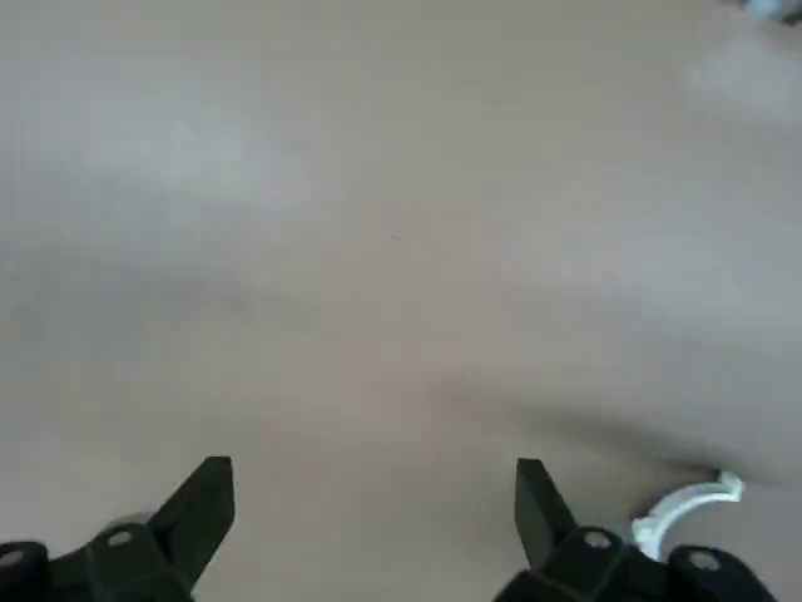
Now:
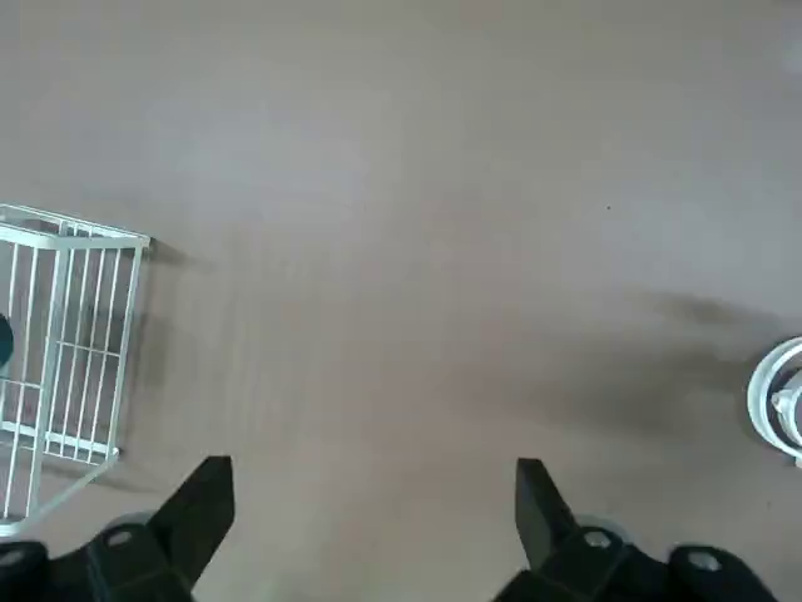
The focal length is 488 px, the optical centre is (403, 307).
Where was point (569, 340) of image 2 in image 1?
[380, 428]
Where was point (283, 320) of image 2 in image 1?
[7, 369]
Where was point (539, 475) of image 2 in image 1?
on the gripper
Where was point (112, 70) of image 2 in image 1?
out of view
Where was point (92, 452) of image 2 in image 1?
out of view
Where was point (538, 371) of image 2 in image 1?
[337, 465]
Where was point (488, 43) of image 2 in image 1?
[286, 18]
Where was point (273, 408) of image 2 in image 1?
out of view
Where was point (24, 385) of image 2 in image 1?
out of view
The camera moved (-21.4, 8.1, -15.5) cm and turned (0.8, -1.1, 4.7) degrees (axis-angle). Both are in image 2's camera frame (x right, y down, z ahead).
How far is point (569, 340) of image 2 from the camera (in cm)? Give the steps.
In image 1: (380, 428)
Lens distortion: small
With the camera's turn undone = (380, 428) rotated by (-0.8, 1.1, -4.7) degrees = (400, 436)
Shift in x = 400 - 569 = -169 px
Pixels from centre = 400 - 403 = -3 px
Depth = (focal length * move right - pixels from centre * move ahead) / shift = (488 * (-21.4) - (-3) * (-15.5)) / (-169) = (-10443.2 - 46.5) / (-169) = -10489.7 / (-169) = 62.1 cm
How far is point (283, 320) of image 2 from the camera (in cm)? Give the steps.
In image 1: (7, 369)
Lens distortion: small
With the camera's turn undone = (7, 369) rotated by (-0.8, 1.1, -4.7) degrees = (28, 406)
Shift in x = 28 - 283 = -255 px
Pixels from centre = 28 - 403 = -375 px
Depth = (focal length * move right - pixels from centre * move ahead) / shift = (488 * (-21.4) - (-375) * (-15.5)) / (-255) = (-10443.2 - 5812.5) / (-255) = -16255.7 / (-255) = 63.7 cm
